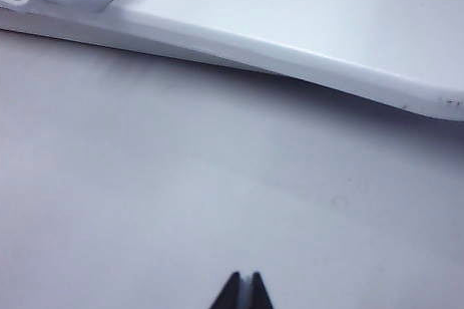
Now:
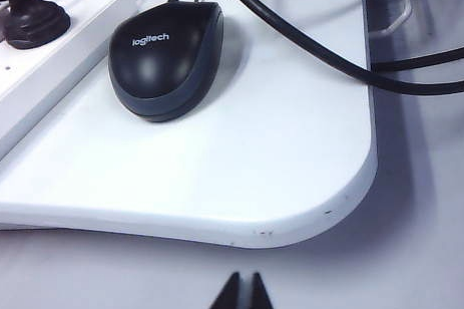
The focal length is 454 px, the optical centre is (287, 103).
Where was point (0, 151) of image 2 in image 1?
out of view
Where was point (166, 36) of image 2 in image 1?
out of view
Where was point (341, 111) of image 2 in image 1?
out of view
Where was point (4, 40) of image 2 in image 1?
out of view
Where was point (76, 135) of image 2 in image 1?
out of view
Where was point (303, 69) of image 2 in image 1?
out of view
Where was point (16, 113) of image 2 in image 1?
out of view
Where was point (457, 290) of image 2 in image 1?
out of view
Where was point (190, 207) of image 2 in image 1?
[365, 59]
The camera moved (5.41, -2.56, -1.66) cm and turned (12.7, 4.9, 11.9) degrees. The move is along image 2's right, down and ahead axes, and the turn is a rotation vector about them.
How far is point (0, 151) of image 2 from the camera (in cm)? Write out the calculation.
Same point in image 1: out of view, so can't triangulate
Depth by eye ≈ 23.1 cm
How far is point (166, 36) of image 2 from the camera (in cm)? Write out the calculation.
Same point in image 1: out of view, so can't triangulate
Depth by eye ≈ 24.3 cm
